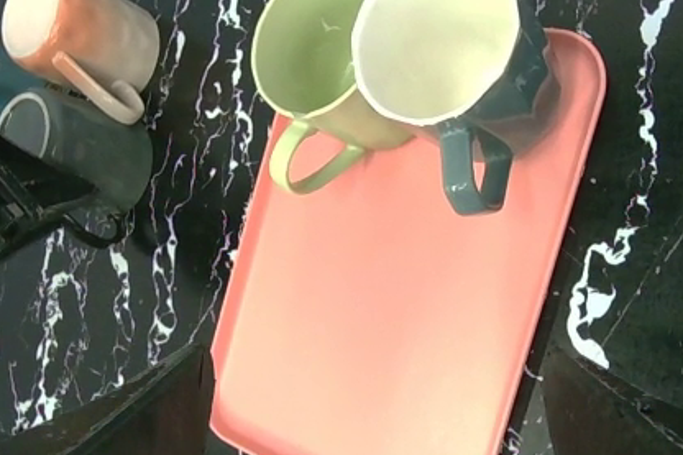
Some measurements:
- If a divider were set up midway between the green mug @ (302, 38) and the handle @ (120, 104), which compartment would the green mug @ (302, 38) end up in, from the camera's view: left or right?
- Right
- If the arm on the image's left takes whichever of the two is further left, which does it take, the green mug @ (302, 38) or the handle @ (120, 104)?
- The handle
